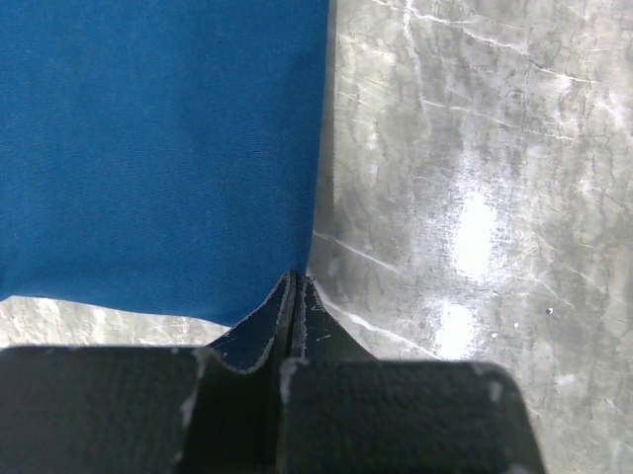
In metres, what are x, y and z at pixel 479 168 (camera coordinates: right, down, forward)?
(0.071, -0.031, 0.167)

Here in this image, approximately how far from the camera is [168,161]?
0.601 feet

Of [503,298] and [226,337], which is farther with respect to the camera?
[503,298]

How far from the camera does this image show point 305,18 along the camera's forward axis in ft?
0.54

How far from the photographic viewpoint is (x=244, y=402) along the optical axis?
0.05 meters

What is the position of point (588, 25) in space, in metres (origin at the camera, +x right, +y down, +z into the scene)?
(0.108, -0.085, 0.151)

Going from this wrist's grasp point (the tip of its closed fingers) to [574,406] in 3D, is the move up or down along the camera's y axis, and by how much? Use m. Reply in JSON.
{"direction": "down", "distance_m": 0.060}

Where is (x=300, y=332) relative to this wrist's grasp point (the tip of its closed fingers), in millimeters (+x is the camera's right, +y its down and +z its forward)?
(2, 5, -57)

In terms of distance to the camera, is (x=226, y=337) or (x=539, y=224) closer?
(x=226, y=337)

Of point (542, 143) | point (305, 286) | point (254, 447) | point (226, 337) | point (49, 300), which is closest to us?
point (254, 447)

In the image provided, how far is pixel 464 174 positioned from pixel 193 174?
0.405 feet

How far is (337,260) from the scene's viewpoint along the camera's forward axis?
183mm

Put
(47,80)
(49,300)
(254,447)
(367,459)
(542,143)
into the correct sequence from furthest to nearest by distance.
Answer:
(49,300)
(47,80)
(542,143)
(254,447)
(367,459)

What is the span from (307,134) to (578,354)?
0.519 feet

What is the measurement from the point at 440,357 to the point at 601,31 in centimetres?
15.2

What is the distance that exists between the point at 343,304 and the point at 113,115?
0.467 ft

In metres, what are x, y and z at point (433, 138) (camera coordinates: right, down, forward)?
(0.051, -0.044, 0.167)

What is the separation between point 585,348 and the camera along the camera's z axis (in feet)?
0.57

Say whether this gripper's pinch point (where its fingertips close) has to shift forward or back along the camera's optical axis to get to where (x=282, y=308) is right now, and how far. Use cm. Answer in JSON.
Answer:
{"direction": "back", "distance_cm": 4.2}

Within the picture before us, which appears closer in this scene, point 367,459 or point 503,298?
point 367,459

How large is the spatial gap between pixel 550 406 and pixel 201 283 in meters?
0.18

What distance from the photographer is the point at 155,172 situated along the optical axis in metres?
0.18

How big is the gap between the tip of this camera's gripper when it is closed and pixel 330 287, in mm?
40

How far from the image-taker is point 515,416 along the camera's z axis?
31mm

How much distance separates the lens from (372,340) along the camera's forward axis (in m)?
0.19

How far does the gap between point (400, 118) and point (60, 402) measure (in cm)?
16.2

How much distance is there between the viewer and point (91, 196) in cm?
19.2
